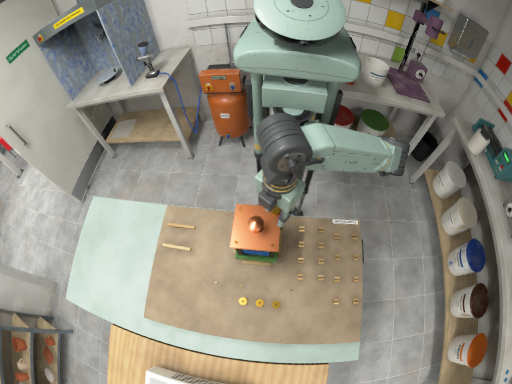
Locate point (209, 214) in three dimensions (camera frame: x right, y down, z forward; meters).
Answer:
(-0.170, 0.082, 0.778)

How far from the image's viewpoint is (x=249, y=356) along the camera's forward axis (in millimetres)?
551

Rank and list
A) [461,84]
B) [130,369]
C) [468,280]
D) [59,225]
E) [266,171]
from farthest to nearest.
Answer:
[59,225] > [461,84] > [468,280] > [130,369] > [266,171]

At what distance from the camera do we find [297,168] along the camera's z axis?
0.289 metres

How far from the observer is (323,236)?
719 millimetres

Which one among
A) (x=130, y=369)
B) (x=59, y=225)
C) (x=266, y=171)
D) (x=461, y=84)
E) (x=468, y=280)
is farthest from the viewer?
(x=59, y=225)

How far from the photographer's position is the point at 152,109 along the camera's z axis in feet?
6.848

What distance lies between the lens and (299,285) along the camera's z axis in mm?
646

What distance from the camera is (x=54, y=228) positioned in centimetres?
169.3

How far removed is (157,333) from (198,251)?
1.120 ft

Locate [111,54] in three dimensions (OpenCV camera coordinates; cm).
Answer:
(-132.8, -126.3, 139.9)

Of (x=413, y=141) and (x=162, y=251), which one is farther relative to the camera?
(x=413, y=141)

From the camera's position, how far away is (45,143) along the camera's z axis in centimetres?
125.9

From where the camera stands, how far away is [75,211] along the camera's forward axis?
1784 mm

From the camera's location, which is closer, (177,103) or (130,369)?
(130,369)

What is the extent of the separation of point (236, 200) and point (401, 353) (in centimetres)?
188.1

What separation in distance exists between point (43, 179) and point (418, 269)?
454.0 centimetres

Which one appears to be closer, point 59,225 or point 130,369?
point 130,369

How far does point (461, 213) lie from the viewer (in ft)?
3.642

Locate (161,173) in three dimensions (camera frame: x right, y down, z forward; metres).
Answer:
(-0.904, -0.177, 1.938)

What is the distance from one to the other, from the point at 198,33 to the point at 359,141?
1.709 m

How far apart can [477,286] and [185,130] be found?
8.983 feet

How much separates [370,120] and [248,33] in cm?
135.2
